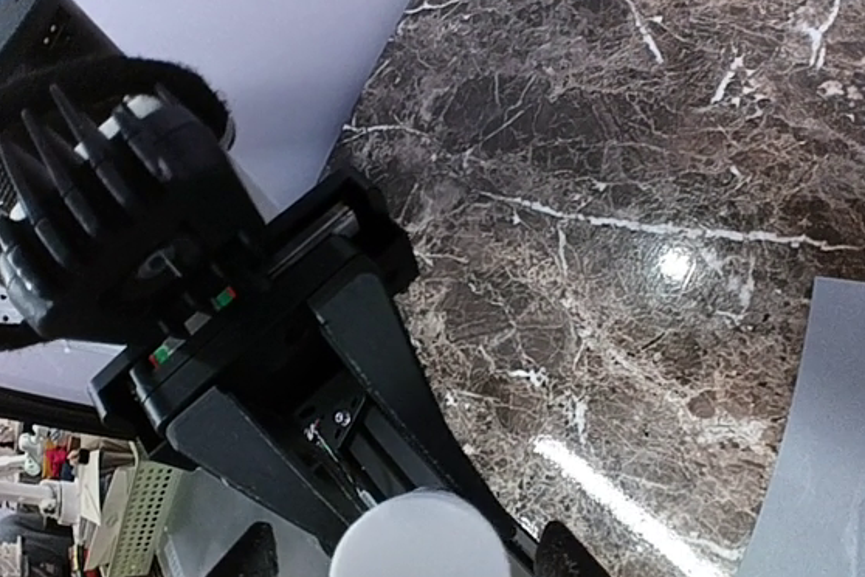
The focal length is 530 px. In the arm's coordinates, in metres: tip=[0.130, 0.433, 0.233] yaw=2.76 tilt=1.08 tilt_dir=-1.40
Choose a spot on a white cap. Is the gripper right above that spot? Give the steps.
White cap: at (420, 573)
Going straight down, the gripper lands at: (700, 492)
Error right in the image ~ 0.028 m (as if seen from straight overhead; perspective puts the point's pixel left of the landing spot)
Error up in the image ~ 0.000 m
Image right, in the arm's axes = (cos(yaw), sin(yaw)) = (cos(2.76), sin(2.76)) = (-0.928, 0.372)
Image up, in the arm's axes = (-sin(yaw), cos(yaw)) = (-0.372, -0.928)
Move = error right * image right + error up * image up = 0.028 * (-0.928, 0.372) + 0.000 * (-0.372, -0.928) = (-0.026, 0.010) m
New position = tip + move = (0.130, 0.433) + (-0.026, 0.010) = (0.104, 0.443) m
Distance to move = sqrt((-0.026)**2 + 0.010**2) = 0.028 m
Lined up (within 0.02 m)? 0.028 >= 0.02, so no
